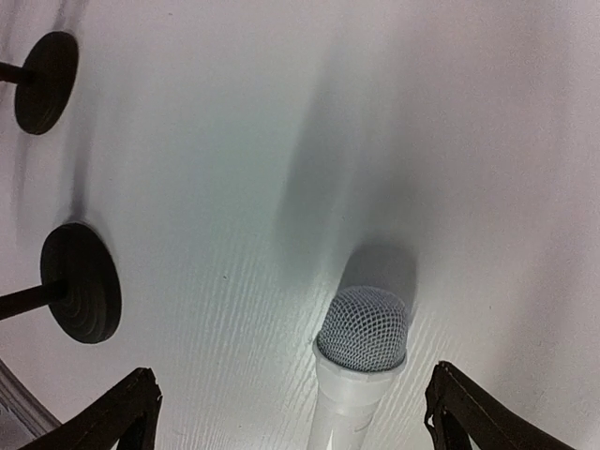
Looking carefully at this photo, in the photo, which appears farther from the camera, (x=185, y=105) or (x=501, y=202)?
(x=185, y=105)

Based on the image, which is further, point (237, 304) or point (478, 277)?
point (237, 304)

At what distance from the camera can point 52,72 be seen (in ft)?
0.730

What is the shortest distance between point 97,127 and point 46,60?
0.114 metres

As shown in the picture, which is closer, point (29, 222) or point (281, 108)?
point (281, 108)

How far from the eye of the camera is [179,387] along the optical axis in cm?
22.7

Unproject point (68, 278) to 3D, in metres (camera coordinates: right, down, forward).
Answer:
(-0.192, 0.045, 0.227)

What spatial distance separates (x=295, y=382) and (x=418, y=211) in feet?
0.441

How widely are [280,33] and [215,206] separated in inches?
4.66

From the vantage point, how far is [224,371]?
212 millimetres

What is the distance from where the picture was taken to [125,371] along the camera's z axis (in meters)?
0.244

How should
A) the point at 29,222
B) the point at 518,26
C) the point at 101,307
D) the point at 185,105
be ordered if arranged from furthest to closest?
the point at 29,222 → the point at 101,307 → the point at 185,105 → the point at 518,26

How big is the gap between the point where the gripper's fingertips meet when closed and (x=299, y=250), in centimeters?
10.2

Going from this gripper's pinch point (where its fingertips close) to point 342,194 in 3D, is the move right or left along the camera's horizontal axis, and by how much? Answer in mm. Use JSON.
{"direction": "right", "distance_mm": 28}

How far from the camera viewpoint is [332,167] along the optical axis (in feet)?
0.584

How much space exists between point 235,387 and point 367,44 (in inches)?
9.56

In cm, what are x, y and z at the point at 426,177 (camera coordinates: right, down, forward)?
(7.2, -2.6, 16.4)

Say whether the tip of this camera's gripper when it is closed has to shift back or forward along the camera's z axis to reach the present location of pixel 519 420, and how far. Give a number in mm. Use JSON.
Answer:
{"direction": "back", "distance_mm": 38}

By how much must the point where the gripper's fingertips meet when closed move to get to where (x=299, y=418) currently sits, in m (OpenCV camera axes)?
(0.005, 0.084, 0.107)

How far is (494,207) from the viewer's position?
0.155m

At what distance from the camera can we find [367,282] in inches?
7.03

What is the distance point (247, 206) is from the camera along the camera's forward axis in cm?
19.4

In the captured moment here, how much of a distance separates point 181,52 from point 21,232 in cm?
27.6

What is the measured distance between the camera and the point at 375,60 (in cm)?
16.4

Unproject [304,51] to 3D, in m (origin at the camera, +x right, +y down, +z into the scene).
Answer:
(0.007, -0.105, 0.175)

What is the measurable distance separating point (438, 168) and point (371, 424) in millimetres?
169

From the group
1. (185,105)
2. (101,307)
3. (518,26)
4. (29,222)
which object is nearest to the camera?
(518,26)
